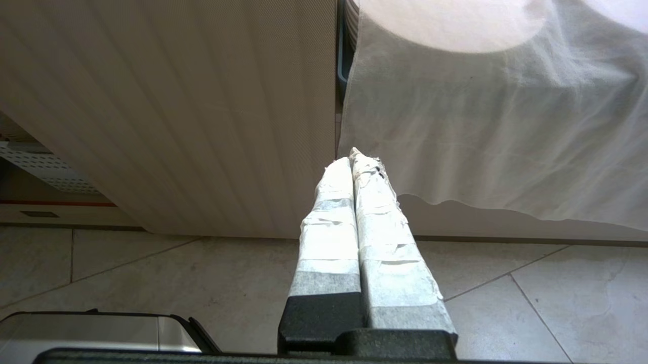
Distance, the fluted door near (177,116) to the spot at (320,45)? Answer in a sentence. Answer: The straight-line distance between the fluted door near (177,116) and the spot at (320,45) is 0.201 meters.
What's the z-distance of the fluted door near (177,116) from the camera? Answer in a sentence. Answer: The distance between the camera and the fluted door near (177,116) comes out to 0.389 meters.
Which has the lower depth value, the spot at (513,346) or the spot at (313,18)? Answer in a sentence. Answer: Between the spot at (513,346) and the spot at (313,18), the one closer to the camera is the spot at (313,18).
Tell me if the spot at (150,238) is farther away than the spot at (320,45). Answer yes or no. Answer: yes
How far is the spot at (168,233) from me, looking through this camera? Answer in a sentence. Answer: The z-distance from the camera to the spot at (168,233) is 0.714 meters.
